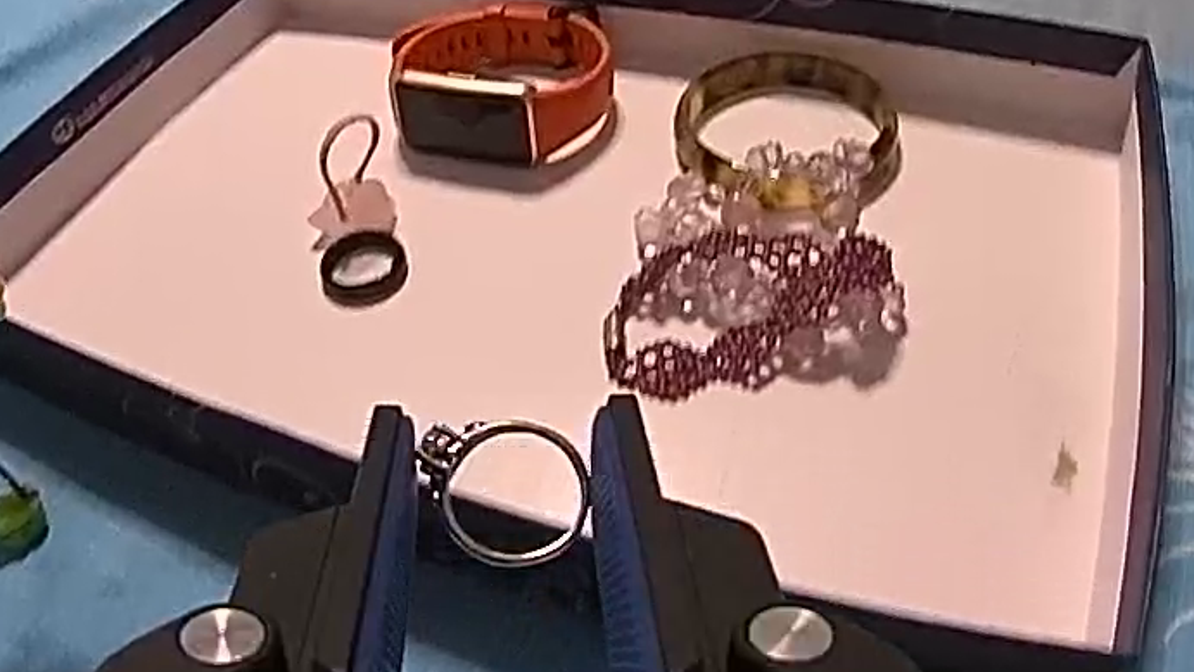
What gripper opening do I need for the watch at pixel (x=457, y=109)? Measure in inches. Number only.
2.4
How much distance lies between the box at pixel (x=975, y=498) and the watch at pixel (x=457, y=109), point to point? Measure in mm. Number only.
168
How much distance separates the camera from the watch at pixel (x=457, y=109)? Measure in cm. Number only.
29.1
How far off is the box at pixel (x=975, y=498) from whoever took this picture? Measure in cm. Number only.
19.0
